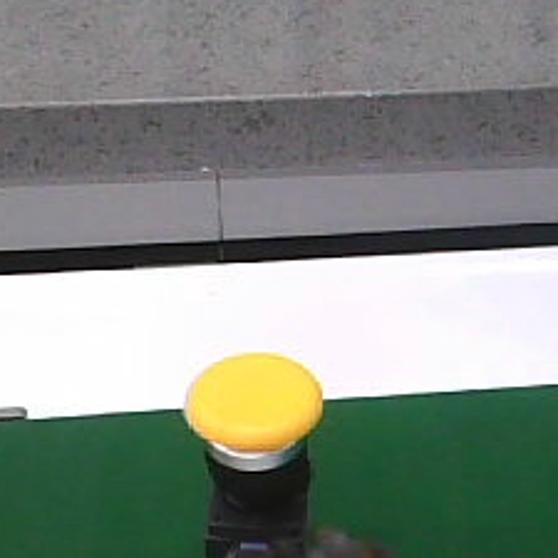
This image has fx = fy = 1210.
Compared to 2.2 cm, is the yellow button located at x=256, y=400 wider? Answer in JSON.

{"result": true}

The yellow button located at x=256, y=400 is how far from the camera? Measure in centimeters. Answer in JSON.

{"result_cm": 34.8}

